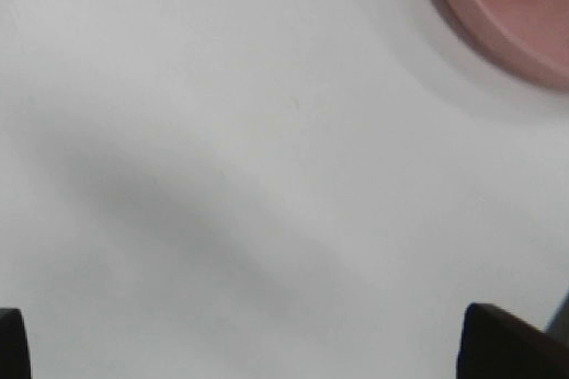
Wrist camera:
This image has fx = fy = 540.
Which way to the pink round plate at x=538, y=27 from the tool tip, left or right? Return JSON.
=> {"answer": "right"}
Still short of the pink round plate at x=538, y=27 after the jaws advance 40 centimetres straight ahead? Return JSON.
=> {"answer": false}
